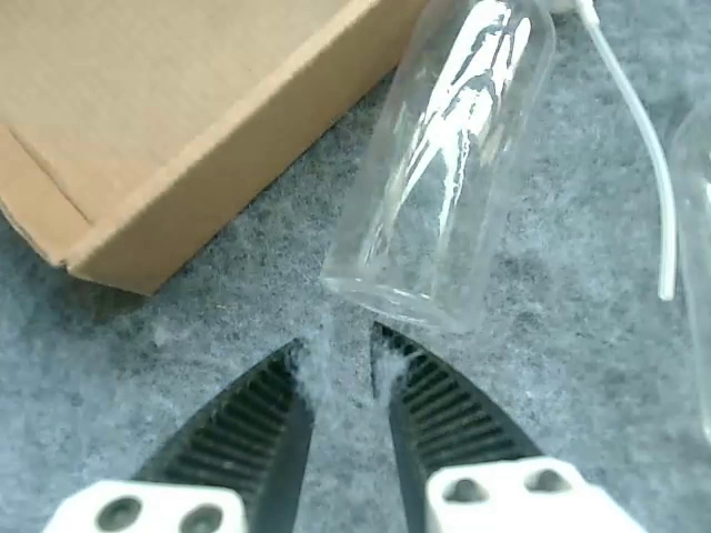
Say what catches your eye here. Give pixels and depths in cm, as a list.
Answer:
- cardboard box (233, 178): 13.7 cm
- white tube (653, 146): 15.0 cm

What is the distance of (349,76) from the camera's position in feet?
0.49

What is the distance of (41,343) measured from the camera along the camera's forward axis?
155 mm

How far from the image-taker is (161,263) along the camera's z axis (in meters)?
0.15

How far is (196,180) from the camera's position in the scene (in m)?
0.12

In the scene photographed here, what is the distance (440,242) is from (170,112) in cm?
9.7

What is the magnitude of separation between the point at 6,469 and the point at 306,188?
123 mm

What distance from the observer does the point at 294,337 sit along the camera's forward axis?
0.15 meters

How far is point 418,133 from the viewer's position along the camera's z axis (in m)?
0.16

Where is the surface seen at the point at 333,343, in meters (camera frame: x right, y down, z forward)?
(-0.006, 0.023, 0.146)

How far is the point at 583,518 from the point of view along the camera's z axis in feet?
0.23

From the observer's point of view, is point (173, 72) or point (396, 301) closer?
point (396, 301)

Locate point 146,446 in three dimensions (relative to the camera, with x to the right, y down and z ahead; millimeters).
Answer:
(-60, 52, 145)

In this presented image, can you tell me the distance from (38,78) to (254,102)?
10.1 centimetres

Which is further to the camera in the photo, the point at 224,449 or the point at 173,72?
the point at 173,72

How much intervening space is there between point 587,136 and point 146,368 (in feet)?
0.49

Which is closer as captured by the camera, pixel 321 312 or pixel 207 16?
pixel 321 312

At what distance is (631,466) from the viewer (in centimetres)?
13.3
